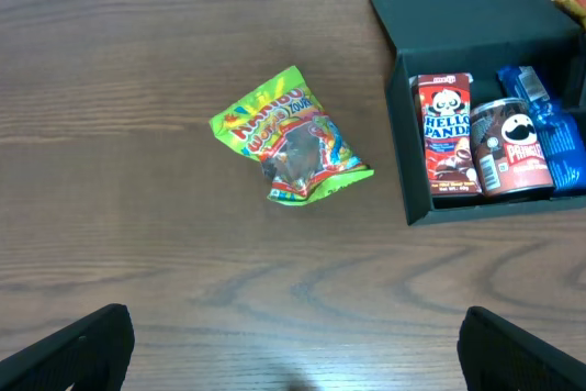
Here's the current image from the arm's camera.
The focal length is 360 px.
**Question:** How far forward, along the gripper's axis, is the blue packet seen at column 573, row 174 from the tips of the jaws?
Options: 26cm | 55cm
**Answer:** 26cm

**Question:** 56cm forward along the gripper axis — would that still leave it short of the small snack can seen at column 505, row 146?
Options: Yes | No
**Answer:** No

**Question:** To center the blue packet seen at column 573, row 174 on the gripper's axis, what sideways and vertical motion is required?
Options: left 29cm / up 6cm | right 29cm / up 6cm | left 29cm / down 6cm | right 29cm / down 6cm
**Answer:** right 29cm / down 6cm

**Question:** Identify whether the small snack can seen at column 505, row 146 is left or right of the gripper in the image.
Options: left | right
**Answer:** right

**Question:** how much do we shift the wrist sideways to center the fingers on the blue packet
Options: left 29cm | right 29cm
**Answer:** right 29cm

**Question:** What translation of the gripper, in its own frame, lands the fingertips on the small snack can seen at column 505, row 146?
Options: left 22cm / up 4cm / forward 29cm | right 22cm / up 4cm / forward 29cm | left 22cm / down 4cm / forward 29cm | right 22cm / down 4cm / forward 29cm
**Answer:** right 22cm / down 4cm / forward 29cm

